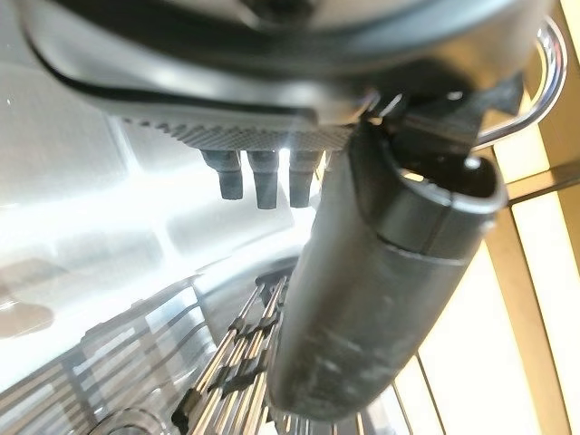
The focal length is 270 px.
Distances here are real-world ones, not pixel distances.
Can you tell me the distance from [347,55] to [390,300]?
0.05 metres

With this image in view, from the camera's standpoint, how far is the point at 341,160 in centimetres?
5.9

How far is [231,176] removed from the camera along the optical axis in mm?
164

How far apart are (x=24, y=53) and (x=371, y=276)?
17.94 inches

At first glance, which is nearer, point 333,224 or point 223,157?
point 333,224

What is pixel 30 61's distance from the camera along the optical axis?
12.14 inches

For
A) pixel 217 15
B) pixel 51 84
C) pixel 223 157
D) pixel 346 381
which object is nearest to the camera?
pixel 217 15

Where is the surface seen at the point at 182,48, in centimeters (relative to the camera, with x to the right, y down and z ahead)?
(-1.9, -2.9, 4.3)

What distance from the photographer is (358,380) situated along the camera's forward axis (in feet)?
0.23

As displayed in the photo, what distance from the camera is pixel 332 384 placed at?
7.3 cm

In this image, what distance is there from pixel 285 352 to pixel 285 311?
0.45 inches

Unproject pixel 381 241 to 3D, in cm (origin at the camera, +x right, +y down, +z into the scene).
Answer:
(1.5, 0.2, 5.2)

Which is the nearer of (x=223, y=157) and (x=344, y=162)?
(x=344, y=162)

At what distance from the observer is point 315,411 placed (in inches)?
3.13

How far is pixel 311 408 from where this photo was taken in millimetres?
79

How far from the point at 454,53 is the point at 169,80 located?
1.89 inches

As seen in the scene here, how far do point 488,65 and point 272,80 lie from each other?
3.7 cm

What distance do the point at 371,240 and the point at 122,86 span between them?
5.4 cm

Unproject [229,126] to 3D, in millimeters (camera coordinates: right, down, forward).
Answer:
(-17, -24, 63)

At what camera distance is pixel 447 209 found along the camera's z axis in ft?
0.15

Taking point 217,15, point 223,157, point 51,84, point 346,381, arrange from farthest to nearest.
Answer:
point 51,84, point 223,157, point 346,381, point 217,15

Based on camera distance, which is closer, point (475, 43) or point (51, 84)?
point (475, 43)

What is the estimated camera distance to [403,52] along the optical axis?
43mm
